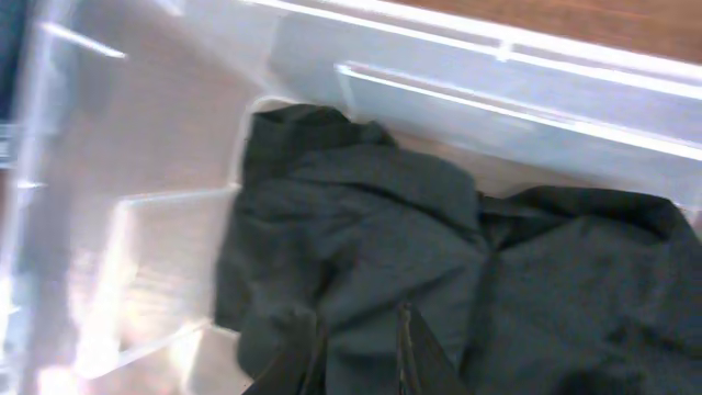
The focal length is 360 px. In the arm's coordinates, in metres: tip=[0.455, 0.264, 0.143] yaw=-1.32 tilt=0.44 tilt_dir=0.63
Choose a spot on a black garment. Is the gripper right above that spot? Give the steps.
Black garment: pixel (362, 252)
Spot straight below the gripper: (378, 260)
Gap right in the picture ≈ -0.009 m
Gap up in the picture ≈ 0.003 m
Picture right, in the arm's axes = (cos(yaw), sin(yaw)) = (cos(-1.32), sin(-1.32)) = (0.248, -0.969)
Picture up, in the arm's axes = (-sin(yaw), cos(yaw)) = (0.969, 0.248)
Move = gap right · picture right + gap up · picture up = -0.009 · (0.248, -0.969) + 0.003 · (0.969, 0.248) = (0.001, 0.009) m
Goal = tip + move = (0.455, 0.264) + (0.001, 0.009) = (0.456, 0.273) m
Distance to move = √(0.001² + 0.009²) = 0.009 m
Lined up (within 0.02 m)? 0.009 < 0.02, so yes
